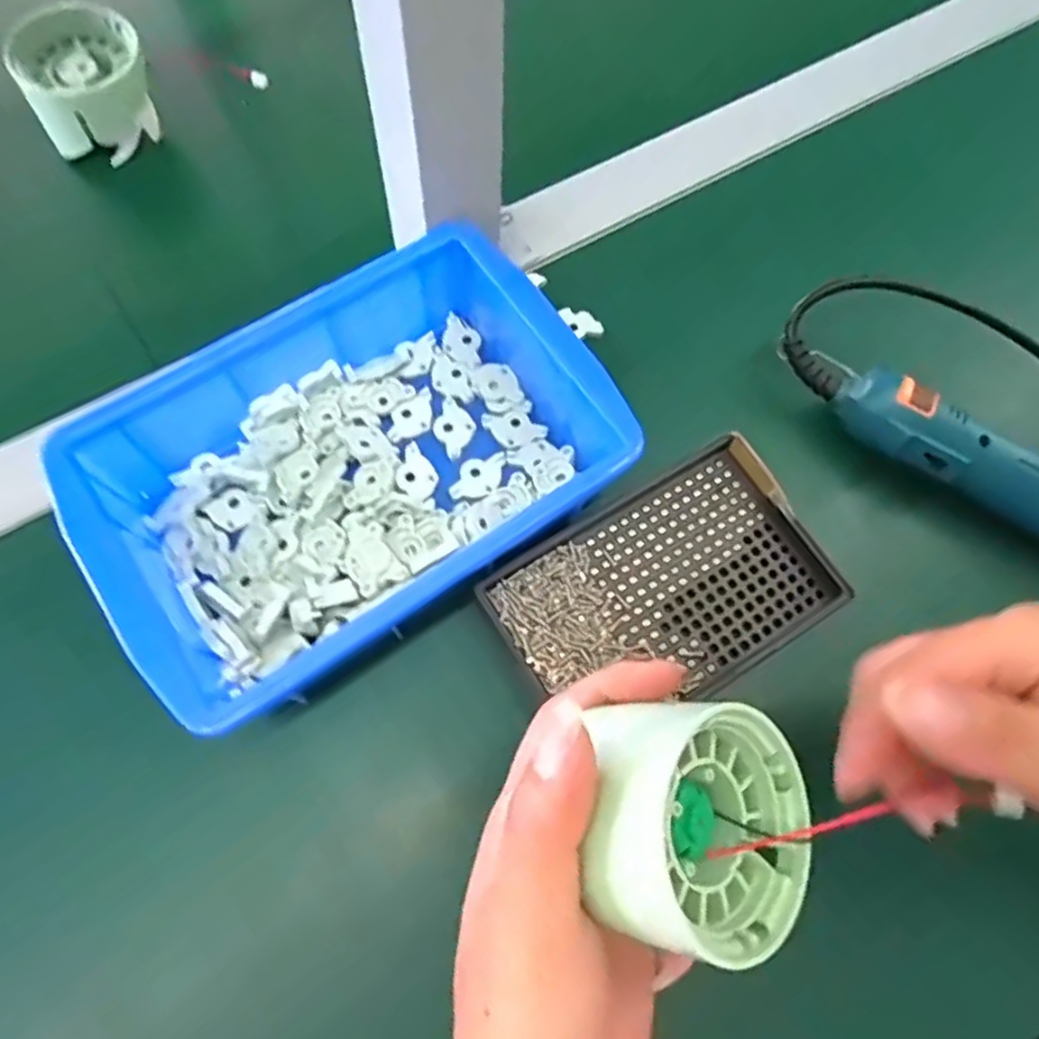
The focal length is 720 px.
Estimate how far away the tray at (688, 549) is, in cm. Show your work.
Endpoints: (533, 677), (791, 506)
True span ≈ 13.3 cm
Span in pixels = √((791 - 533)² + (677 - 506)²) = 310 px
Depth = focal length × true span / span in pixels = 720 × 13.3 / 310 = 30.9 cm
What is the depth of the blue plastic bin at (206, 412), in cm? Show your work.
Endpoints: (98, 607), (584, 343)
True span ≈ 23.2 cm
Span in pixels = √((584 - 98)² + (607 - 343)²) = 553 px
Depth = focal length × true span / span in pixels = 720 × 23.2 / 553 = 30.2 cm
